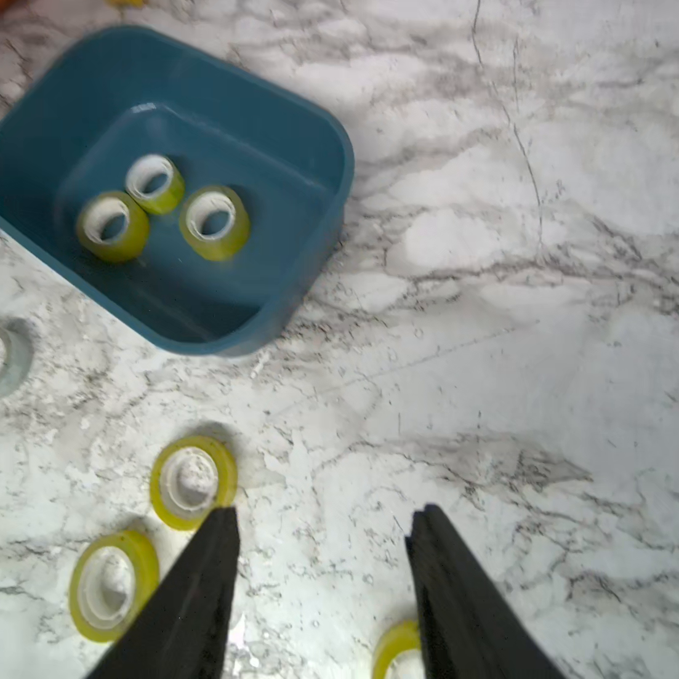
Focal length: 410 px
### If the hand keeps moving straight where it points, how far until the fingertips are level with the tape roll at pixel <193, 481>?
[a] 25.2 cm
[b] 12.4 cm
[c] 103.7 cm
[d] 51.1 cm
b

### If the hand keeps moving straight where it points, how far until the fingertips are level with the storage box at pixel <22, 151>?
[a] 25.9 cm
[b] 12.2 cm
a

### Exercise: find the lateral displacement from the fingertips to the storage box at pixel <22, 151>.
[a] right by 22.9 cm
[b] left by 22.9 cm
b

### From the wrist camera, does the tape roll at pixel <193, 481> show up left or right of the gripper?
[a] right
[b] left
b

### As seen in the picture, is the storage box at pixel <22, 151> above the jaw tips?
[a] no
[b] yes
b

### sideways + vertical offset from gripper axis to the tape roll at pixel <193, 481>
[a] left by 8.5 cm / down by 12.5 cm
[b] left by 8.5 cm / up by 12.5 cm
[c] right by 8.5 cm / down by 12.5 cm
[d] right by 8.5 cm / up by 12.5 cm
a

